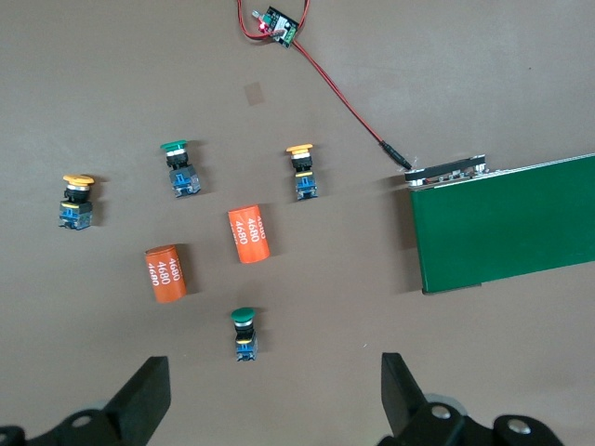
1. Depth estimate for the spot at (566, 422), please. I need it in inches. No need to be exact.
It's roughly 25 in from the lens.
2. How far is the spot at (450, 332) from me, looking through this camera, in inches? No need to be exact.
I'd estimate 24 in.
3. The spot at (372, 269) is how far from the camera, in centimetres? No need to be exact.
Approximately 58 cm.
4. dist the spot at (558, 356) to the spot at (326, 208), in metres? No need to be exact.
Just about 0.47 m.
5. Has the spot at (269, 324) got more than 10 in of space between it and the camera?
yes
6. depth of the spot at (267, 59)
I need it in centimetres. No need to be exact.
The camera is 52 cm from the spot at (267, 59).
